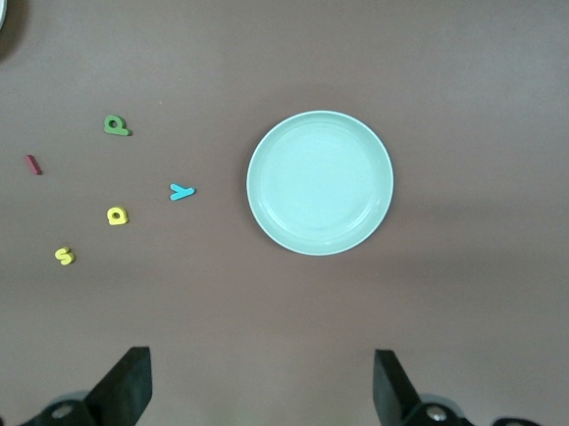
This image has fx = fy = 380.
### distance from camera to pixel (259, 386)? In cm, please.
61.8 centimetres

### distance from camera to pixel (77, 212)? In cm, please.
55.2 centimetres

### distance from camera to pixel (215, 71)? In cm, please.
50.4 centimetres

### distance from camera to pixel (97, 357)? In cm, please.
61.0 centimetres

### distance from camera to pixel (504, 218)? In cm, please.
54.5 centimetres

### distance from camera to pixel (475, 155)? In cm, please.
52.4 centimetres

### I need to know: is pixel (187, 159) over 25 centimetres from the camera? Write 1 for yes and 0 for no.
1

